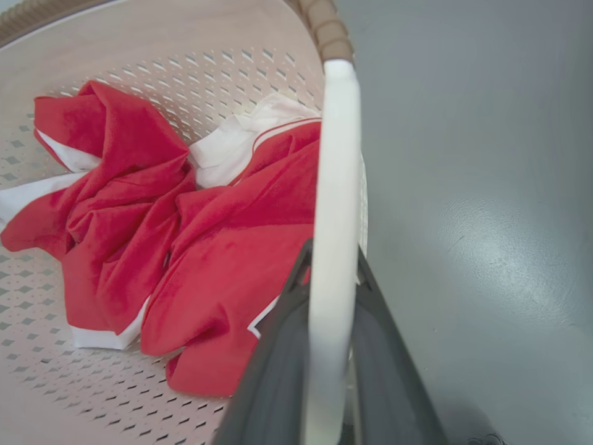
| measured depth of the point at x=539, y=265 | 13.0in. |
| camera-to-point at x=503, y=418 distance | 13.7in. |
| the point at x=503, y=418 to the point at x=162, y=139 straight line | 18.9in. |
